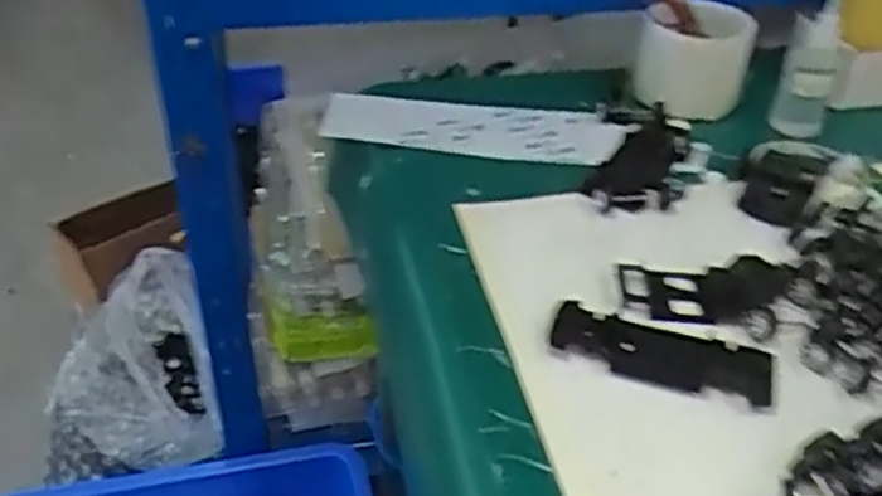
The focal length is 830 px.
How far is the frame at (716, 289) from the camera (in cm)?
51.8
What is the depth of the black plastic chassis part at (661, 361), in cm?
47.3
